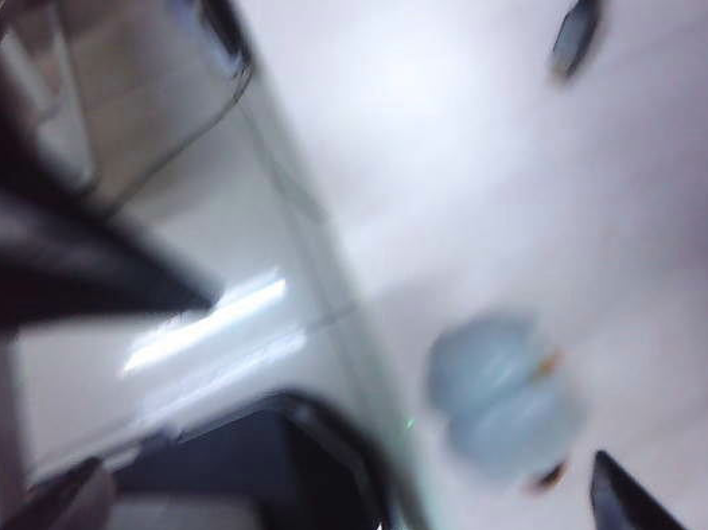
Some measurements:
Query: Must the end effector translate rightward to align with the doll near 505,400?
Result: Yes
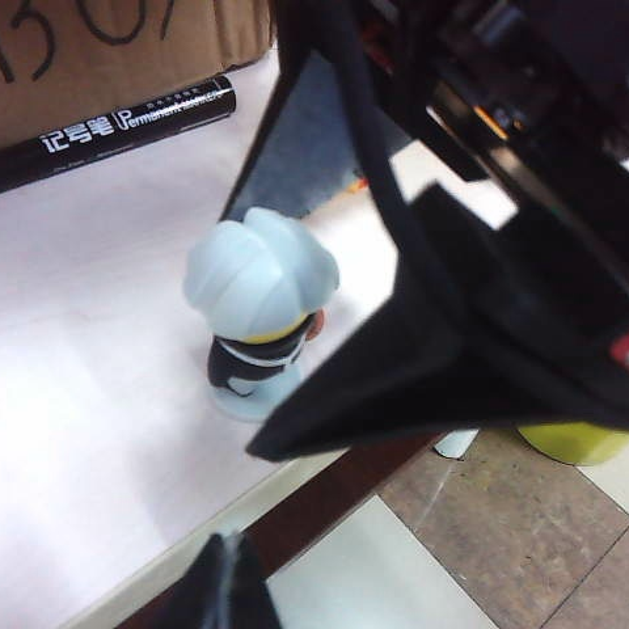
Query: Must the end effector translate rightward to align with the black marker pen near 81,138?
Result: No
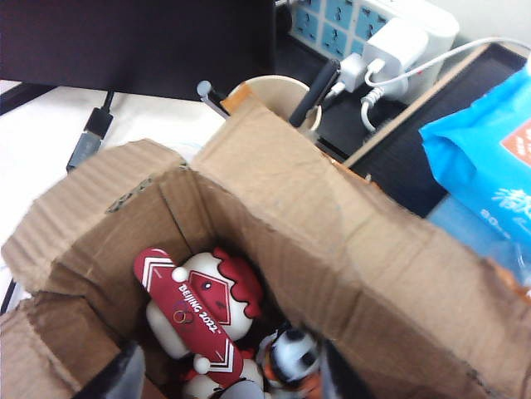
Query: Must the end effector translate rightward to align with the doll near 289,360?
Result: Yes
